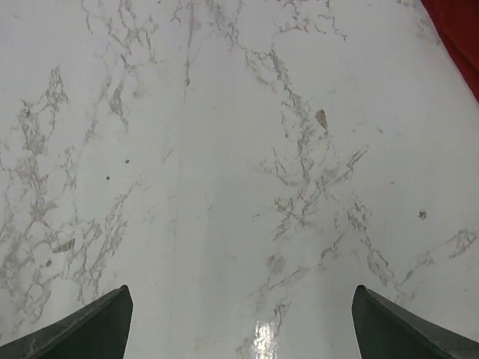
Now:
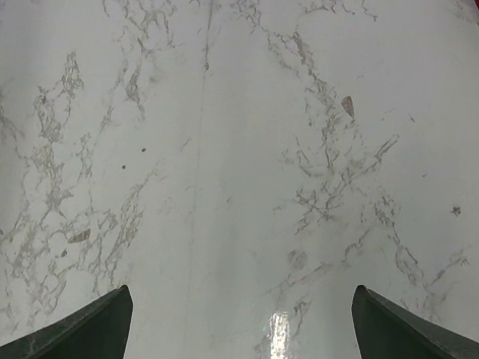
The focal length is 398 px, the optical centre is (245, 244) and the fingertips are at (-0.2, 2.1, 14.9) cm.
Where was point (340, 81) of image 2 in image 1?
[313, 96]
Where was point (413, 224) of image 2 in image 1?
[383, 228]
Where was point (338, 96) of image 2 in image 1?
[312, 110]
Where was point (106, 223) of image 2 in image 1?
[90, 233]
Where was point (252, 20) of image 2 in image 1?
[230, 38]
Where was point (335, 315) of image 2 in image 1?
[312, 316]
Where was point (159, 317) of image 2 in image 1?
[144, 323]
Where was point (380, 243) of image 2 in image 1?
[353, 247]
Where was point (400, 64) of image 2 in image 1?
[368, 80]
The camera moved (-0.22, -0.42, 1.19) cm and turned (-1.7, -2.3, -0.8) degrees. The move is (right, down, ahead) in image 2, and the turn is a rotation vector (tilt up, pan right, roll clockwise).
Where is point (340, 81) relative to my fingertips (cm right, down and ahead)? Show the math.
Same point in image 1: (313, 96)
Lens distortion: small
Corrected for the turn = (313, 96) rotated by (1.7, 2.3, 0.8) degrees = (333, 82)
Shift in x = 333 - 340 = -7 px, too small to triangulate
Depth ≈ 26.4 cm
Right of the camera = (x - centre x) · depth / focal length = (340 - 245) · 26.4 / 398 = 6.3 cm
Down from the camera = (y - centre y) · depth / focal length = (81 - 244) · 26.4 / 398 = -10.8 cm
Offset = (right, down, depth) - fingertips = (6.3, -10.8, 26.4) - (-0.2, 2.1, 14.9) = (6.5, -12.9, 11.5) cm
Between the fingers? no
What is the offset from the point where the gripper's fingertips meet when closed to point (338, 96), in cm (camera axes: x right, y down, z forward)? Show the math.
Same point in image 1: (312, 110)
Lens distortion: small
Corrected for the turn = (312, 110) rotated by (1.7, 2.3, 0.8) degrees = (331, 97)
Shift in x = 331 - 338 = -7 px, too small to triangulate
Depth ≈ 26.3 cm
Right of the camera = (x - centre x) · depth / focal length = (338 - 245) · 26.3 / 398 = 6.1 cm
Down from the camera = (y - centre y) · depth / focal length = (96 - 244) · 26.3 / 398 = -9.8 cm
Offset = (right, down, depth) - fingertips = (6.1, -9.8, 26.3) - (-0.2, 2.1, 14.9) = (6.3, -11.9, 11.4) cm
Between the fingers? no
